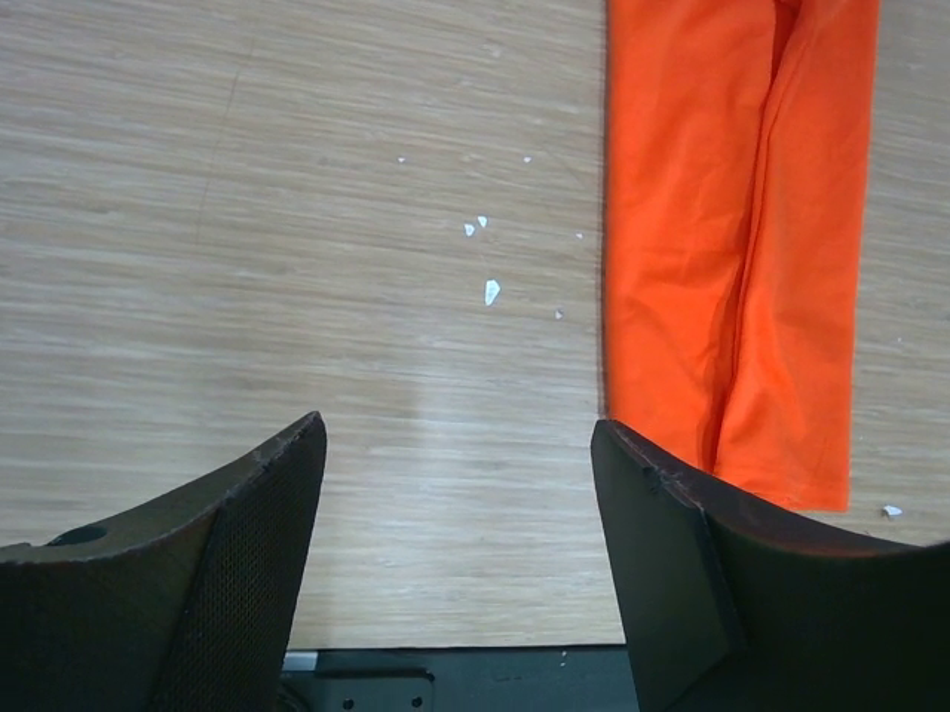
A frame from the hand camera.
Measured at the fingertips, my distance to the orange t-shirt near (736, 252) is 0.323 metres.
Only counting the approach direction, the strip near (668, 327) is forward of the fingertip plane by 0.183 metres.
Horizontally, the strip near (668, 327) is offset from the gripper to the right.
